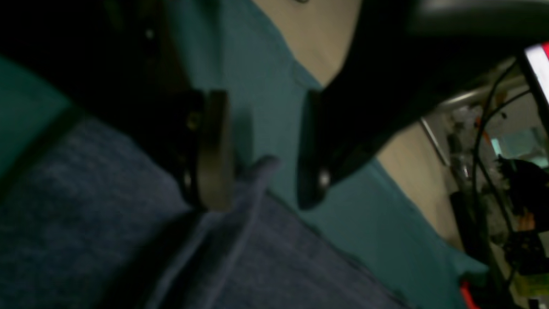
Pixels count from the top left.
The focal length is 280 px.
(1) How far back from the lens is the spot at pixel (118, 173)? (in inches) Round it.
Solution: 5 in
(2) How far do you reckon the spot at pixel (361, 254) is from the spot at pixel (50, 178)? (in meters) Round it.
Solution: 0.25 m
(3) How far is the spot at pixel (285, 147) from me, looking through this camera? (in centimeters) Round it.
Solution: 24 cm
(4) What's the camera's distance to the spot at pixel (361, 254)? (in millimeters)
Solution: 271 mm
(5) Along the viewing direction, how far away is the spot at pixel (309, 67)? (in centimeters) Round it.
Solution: 32 cm
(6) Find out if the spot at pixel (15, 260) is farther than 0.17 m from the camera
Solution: no
